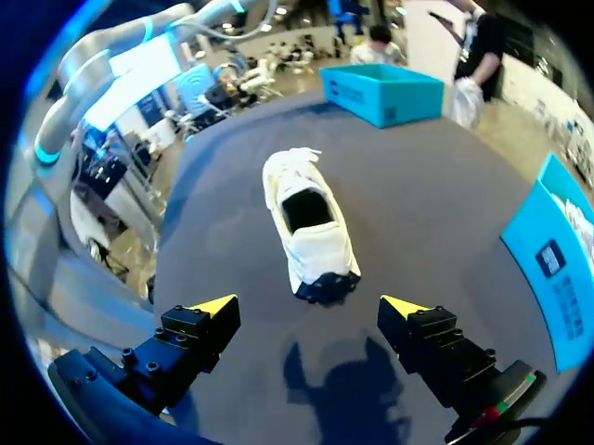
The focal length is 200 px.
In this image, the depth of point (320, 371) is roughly one hundred eighty-seven millimetres.
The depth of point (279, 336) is two hundred twenty-one millimetres.
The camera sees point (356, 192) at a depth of three hundred forty-four millimetres.
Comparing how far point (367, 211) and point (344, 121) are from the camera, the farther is point (344, 121).
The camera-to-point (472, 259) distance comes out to two hundred twenty-four millimetres.
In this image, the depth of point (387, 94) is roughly three hundred eighty-eight millimetres.
